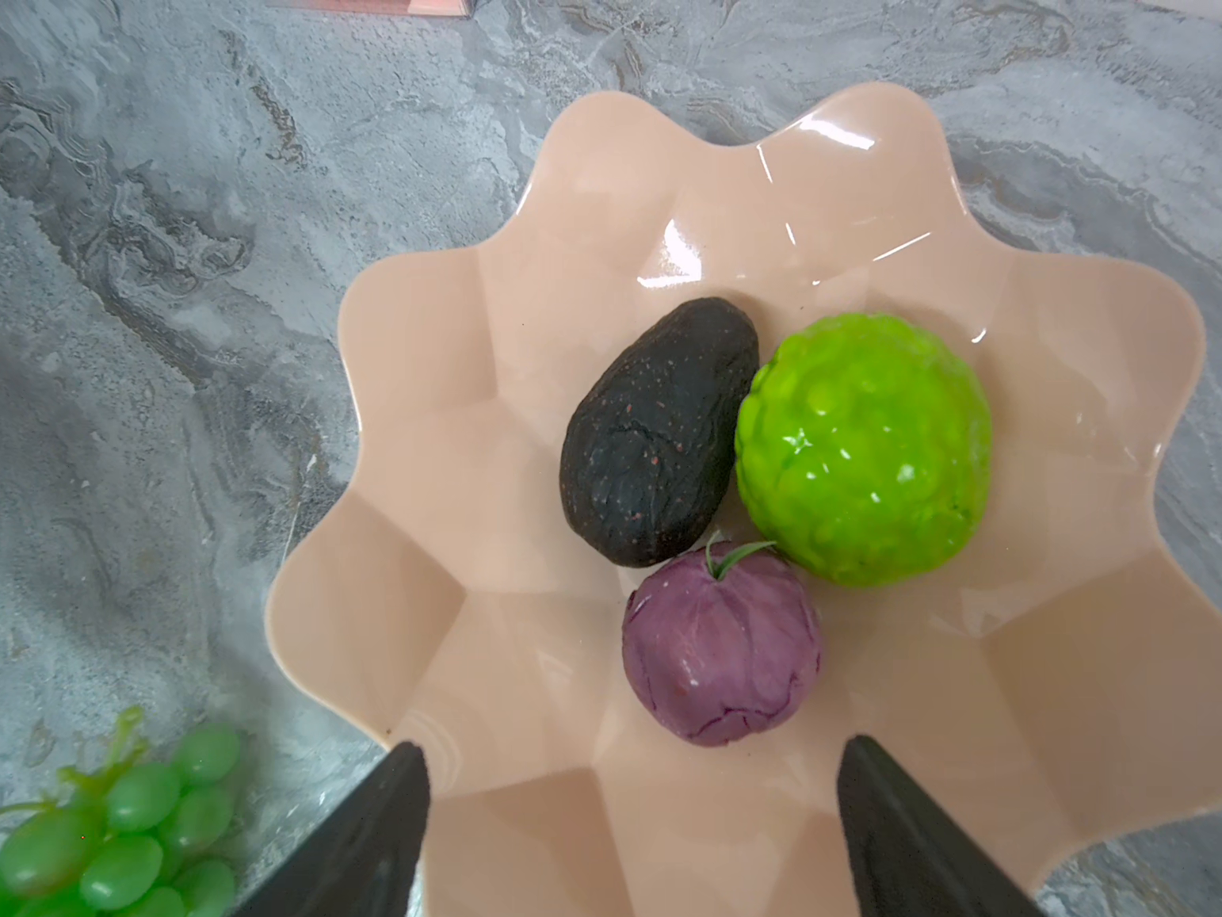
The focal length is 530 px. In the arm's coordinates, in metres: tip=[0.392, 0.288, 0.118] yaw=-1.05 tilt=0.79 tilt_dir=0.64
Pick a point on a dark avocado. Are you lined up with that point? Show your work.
Dark avocado: at (646, 460)
Where the gripper would land if lowered straight down: (662, 731)
Gap right in the picture ≈ -0.003 m
Gap up in the picture ≈ 0.071 m
Picture right, in the arm's axes = (cos(yaw), sin(yaw)) = (cos(-1.05), sin(-1.05)) = (0.498, -0.867)
Picture up, in the arm's axes = (-sin(yaw), cos(yaw)) = (0.867, 0.498)
Move = gap right * picture right + gap up * picture up = -0.003 * (0.498, -0.867) + 0.071 * (0.867, 0.498) = (0.060, 0.038) m
New position = tip + move = (0.392, 0.288) + (0.060, 0.038) = (0.452, 0.326) m
Distance to move = sqrt(0.060^2 + 0.038^2) = 0.071 m
Lined up (within 0.02 m)? 0.071 >= 0.02, so no
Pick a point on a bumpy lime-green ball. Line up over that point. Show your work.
Bumpy lime-green ball: at (863, 441)
Where the gripper would land if lowered straight down: (662, 731)
Gap right in the picture ≈ 0.054 m
Gap up in the picture ≈ 0.066 m
Picture right, in the arm's axes = (cos(yaw), sin(yaw)) = (cos(-1.05), sin(-1.05)) = (0.498, -0.867)
Picture up, in the arm's axes = (-sin(yaw), cos(yaw)) = (0.867, 0.498)
Move = gap right * picture right + gap up * picture up = 0.054 * (0.498, -0.867) + 0.066 * (0.867, 0.498) = (0.084, -0.014) m
New position = tip + move = (0.392, 0.288) + (0.084, -0.014) = (0.476, 0.274) m
Distance to move = sqrt(0.084^2 + (-0.014)^2) = 0.085 m
Lined up before moving (within 0.02 m)? 0.085 >= 0.02, so no
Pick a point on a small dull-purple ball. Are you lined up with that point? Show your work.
Small dull-purple ball: at (720, 642)
Where the gripper would land if lowered straight down: (662, 731)
Gap right in the picture ≈ 0.017 m
Gap up in the picture ≈ 0.022 m
Picture right, in the arm's axes = (cos(yaw), sin(yaw)) = (cos(-1.05), sin(-1.05)) = (0.498, -0.867)
Picture up, in the arm's axes = (-sin(yaw), cos(yaw)) = (0.867, 0.498)
Move = gap right * picture right + gap up * picture up = 0.017 * (0.498, -0.867) + 0.022 * (0.867, 0.498) = (0.028, -0.004) m
New position = tip + move = (0.392, 0.288) + (0.028, -0.004) = (0.420, 0.284) m
Distance to move = sqrt(0.028^2 + (-0.004)^2) = 0.028 m
Lined up (within 0.02 m)? 0.028 >= 0.02, so no
